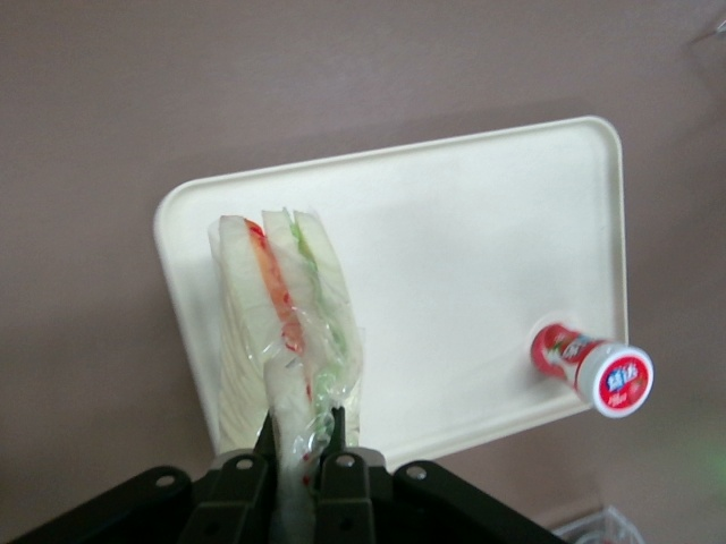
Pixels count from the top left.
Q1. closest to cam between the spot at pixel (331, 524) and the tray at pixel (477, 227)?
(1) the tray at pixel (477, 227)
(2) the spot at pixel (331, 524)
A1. 2

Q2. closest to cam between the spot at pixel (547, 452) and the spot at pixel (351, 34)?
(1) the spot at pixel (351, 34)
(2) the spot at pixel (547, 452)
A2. 1

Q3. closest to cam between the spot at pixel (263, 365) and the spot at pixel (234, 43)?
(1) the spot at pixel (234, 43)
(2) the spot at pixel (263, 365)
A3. 2

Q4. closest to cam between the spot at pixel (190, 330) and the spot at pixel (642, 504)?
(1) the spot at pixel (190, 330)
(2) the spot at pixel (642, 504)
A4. 1

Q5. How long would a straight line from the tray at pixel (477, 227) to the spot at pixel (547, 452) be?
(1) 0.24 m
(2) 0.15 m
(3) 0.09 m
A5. 1

